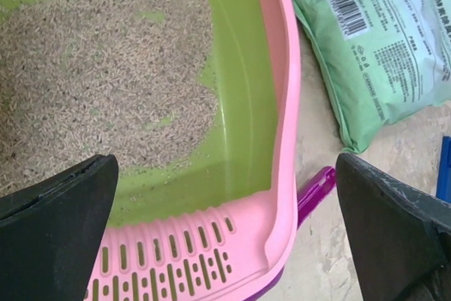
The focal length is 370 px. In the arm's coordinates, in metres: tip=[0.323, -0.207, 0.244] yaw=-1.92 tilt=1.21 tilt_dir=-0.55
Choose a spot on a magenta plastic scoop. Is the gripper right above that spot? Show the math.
Magenta plastic scoop: at (315, 190)
Going straight down, the gripper lands at: (115, 197)
Error right in the picture ≈ 0.221 m
Error up in the picture ≈ 0.016 m
Picture right, in the arm's axes = (cos(yaw), sin(yaw)) = (cos(-1.92), sin(-1.92)) = (-0.342, -0.940)
Picture up, in the arm's axes = (-sin(yaw), cos(yaw)) = (0.940, -0.342)
Move = error right × picture right + error up × picture up = 0.221 × (-0.342, -0.940) + 0.016 × (0.940, -0.342) = (-0.061, -0.213) m
Target = tip + move = (0.323, -0.207) + (-0.061, -0.213) = (0.262, -0.420) m
Length of the move = √((-0.061)² + (-0.213)²) = 0.222 m
Lined up (within 0.02 m)? 0.222 ≥ 0.02, so no
